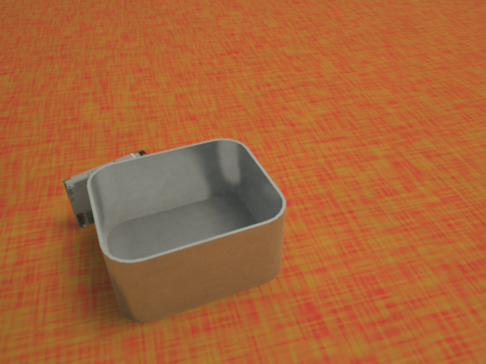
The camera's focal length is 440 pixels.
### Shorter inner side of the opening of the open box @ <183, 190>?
3 inches

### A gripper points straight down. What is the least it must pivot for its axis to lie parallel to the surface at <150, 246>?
90°

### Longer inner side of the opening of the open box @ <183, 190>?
4 inches

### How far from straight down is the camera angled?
51°

